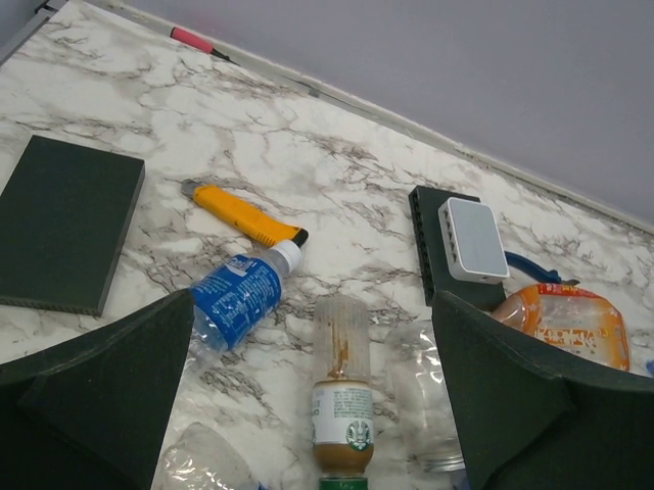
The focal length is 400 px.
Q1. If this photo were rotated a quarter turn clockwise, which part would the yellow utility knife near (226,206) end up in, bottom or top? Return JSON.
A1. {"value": "top"}

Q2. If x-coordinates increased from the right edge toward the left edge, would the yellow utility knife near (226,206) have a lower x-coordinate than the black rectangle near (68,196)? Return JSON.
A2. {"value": "yes"}

